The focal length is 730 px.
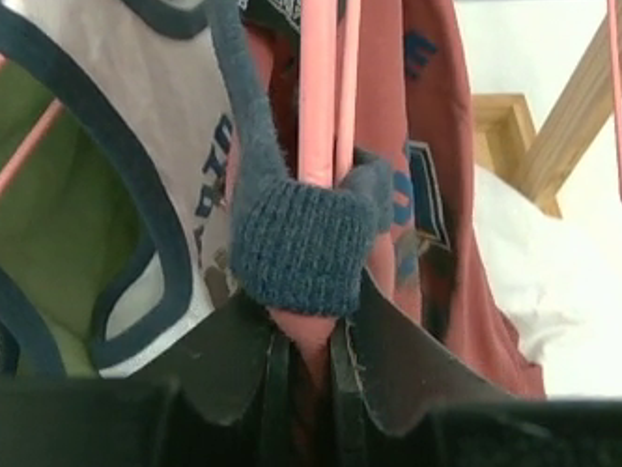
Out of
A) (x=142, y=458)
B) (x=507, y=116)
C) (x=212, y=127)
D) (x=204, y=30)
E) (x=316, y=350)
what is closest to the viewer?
(x=142, y=458)

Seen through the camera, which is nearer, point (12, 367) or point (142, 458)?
point (142, 458)

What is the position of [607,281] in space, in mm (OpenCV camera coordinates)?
(261, 41, 648)

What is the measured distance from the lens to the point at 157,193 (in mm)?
344

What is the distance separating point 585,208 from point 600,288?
126mm

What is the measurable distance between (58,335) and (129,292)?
60 millimetres

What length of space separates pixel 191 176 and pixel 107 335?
0.12 m

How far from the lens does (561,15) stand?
87.4 cm

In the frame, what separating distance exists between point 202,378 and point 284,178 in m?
0.03

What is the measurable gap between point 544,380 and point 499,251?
0.367 ft

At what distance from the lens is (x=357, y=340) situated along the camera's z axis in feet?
0.30

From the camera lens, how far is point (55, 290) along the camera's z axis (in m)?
0.41

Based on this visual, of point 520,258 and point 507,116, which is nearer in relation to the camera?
point 520,258

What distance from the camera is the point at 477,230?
644 mm

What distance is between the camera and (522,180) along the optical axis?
26.44 inches

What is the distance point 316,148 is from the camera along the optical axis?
101 millimetres

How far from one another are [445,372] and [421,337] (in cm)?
1.1

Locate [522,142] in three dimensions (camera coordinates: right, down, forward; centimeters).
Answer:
(20.7, -9.0, 71.1)

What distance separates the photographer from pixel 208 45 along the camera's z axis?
39.8 cm

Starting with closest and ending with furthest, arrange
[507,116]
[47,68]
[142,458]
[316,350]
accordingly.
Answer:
[142,458] → [316,350] → [47,68] → [507,116]

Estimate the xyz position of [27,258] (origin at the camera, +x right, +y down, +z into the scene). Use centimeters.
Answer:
(-14.8, 1.3, 38.4)

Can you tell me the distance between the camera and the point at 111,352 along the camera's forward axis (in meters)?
0.43

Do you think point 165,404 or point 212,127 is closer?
point 165,404
